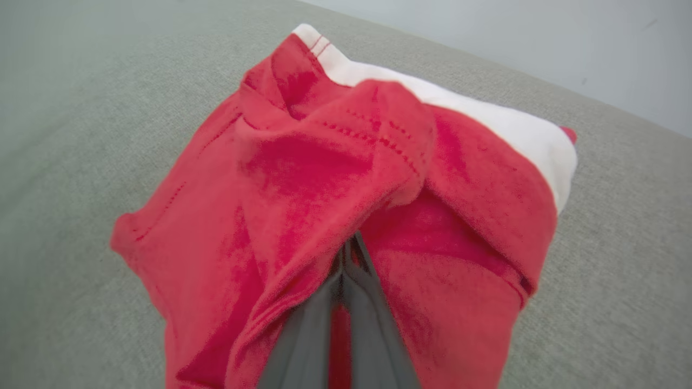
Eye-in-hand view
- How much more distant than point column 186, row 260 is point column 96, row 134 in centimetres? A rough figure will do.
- It's 9 centimetres deeper.
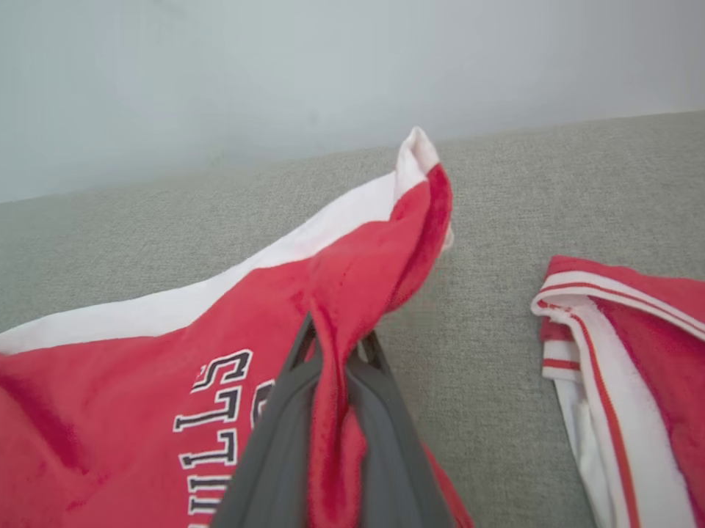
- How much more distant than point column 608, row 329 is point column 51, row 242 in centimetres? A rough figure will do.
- It's 17 centimetres deeper.
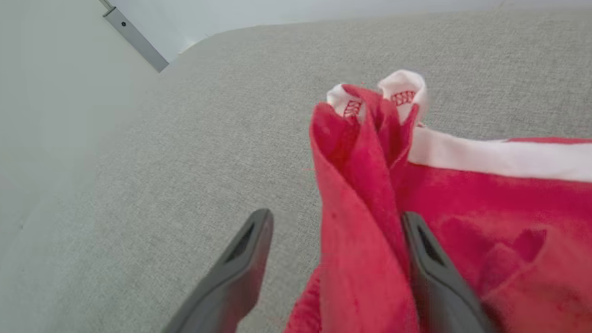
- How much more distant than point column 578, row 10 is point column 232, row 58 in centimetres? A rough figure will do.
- It's 19 centimetres deeper.
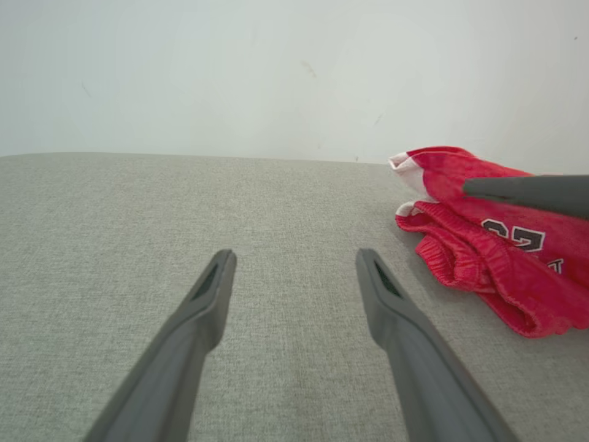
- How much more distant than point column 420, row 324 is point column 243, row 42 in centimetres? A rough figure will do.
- It's 45 centimetres deeper.
